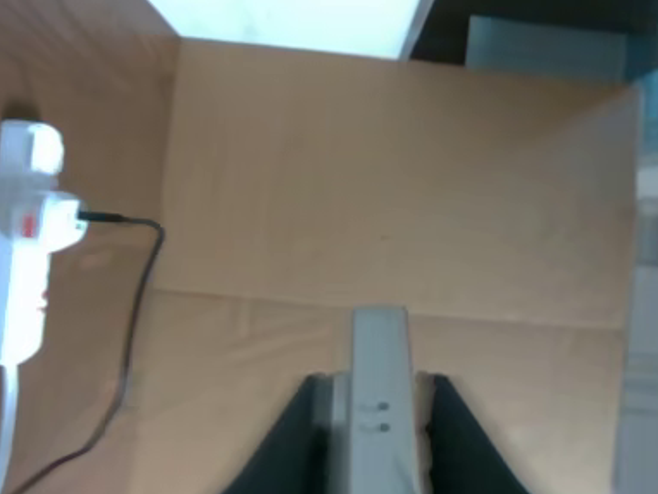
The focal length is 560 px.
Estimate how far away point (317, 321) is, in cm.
89.2
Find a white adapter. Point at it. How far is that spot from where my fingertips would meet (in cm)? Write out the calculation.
Where the fingertips would meet: at (379, 405), depth ≈ 9.5 cm
White adapter: at (33, 224), depth ≈ 44.9 cm
Ahead = object depth − fingertip depth = 44.9 − 9.5 = 35.4 cm
Right of the fingertips ≈ -28.3 cm
Down from the fingertips ≈ -2.0 cm
Distance = √(ahead² + right² + down²) = √(35.4² + (-28.3)² + (-2.0)²) = 45.4 cm
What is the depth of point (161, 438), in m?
0.880
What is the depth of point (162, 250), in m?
0.891
